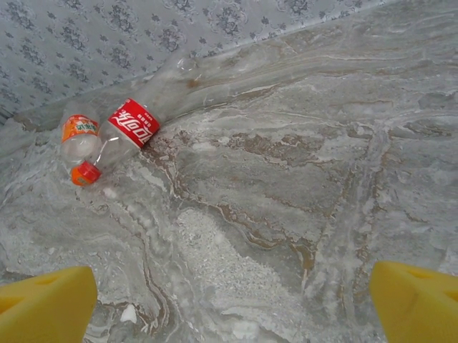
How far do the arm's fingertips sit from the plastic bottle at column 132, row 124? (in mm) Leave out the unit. 343
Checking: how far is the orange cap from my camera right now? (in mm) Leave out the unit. 390
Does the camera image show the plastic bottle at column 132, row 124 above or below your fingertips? above
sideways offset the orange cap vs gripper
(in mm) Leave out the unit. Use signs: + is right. -204
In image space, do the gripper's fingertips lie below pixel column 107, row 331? no
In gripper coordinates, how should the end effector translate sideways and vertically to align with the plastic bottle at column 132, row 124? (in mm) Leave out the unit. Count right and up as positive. [-136, -35]
